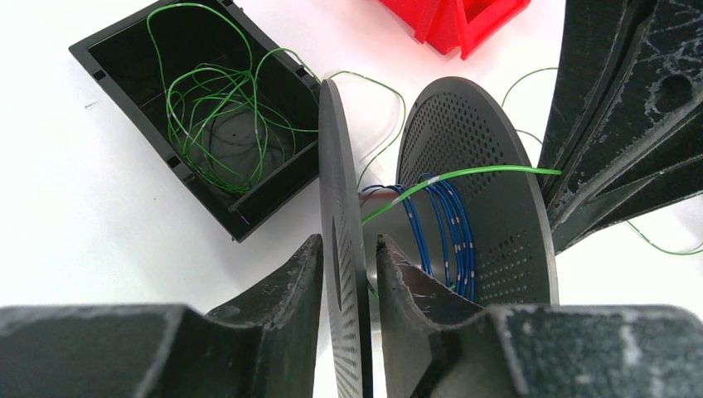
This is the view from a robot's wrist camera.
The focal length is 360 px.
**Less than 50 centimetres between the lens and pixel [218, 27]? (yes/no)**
Yes.

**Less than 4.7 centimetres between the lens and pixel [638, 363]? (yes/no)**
Yes.

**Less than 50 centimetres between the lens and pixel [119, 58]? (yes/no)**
Yes.

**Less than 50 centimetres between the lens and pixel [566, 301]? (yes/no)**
Yes.

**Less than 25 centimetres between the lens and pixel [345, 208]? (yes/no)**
Yes.

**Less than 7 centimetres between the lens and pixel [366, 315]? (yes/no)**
No.

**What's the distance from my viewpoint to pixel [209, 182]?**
30.6 centimetres.

